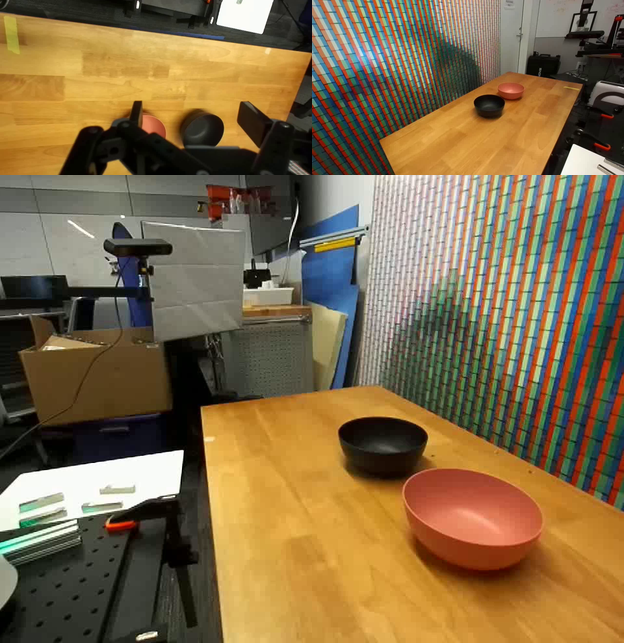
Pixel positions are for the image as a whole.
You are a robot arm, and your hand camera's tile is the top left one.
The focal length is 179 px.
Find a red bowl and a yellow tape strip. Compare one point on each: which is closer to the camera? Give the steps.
Red bowl: pixel (154, 125), depth: about 63.8 cm
Yellow tape strip: pixel (11, 35), depth: about 44.0 cm
Comparison: 44.0 < 63.8
Closer: yellow tape strip
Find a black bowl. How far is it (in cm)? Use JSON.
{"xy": [203, 130], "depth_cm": 72.6}
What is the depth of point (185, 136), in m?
0.70
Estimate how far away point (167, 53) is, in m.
0.58
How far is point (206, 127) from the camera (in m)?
0.72
